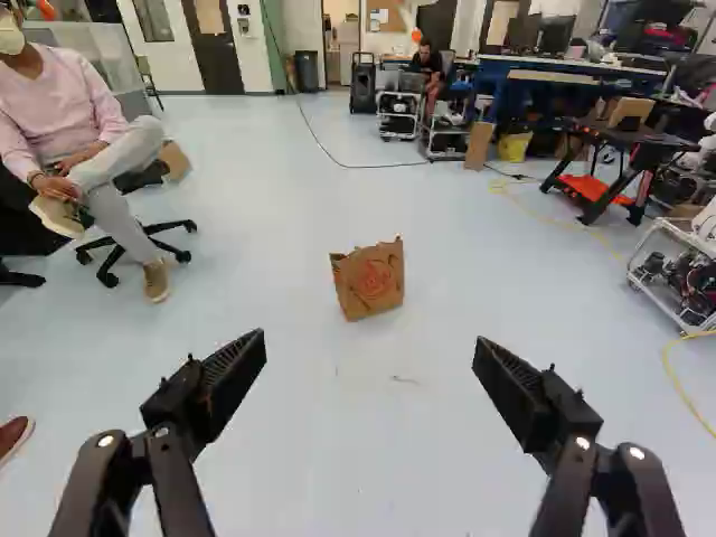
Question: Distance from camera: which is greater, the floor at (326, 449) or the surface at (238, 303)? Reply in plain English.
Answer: Of the floor at (326, 449) and the surface at (238, 303), the camera is farther from the surface at (238, 303).

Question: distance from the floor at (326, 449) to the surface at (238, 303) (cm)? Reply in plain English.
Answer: The floor at (326, 449) and the surface at (238, 303) are 82.8 cm apart.

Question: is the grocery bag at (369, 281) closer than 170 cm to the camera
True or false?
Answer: true

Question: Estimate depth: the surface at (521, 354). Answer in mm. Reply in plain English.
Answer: The surface at (521, 354) sits 1145 mm from the camera.

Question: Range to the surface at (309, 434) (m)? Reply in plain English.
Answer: The estimated depth of the surface at (309, 434) from the camera is 0.894 m.

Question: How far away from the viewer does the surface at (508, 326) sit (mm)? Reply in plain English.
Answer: The distance between the lens and the surface at (508, 326) is 1269 mm.

